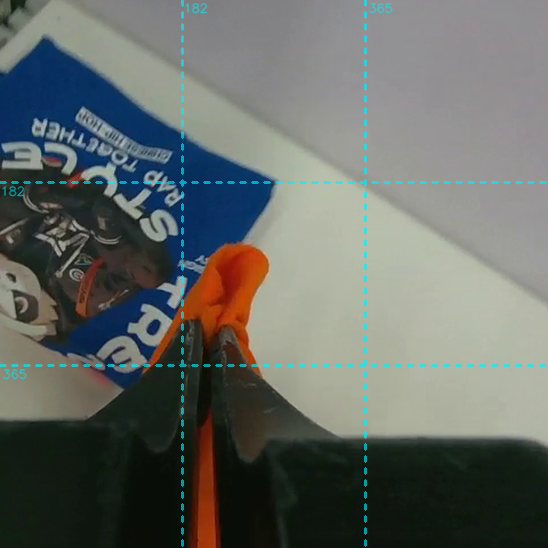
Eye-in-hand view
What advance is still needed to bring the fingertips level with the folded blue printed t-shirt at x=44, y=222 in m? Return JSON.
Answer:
{"answer_m": 0.20}
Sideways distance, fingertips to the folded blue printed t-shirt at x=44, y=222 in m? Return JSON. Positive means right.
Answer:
{"right_m": -0.13}
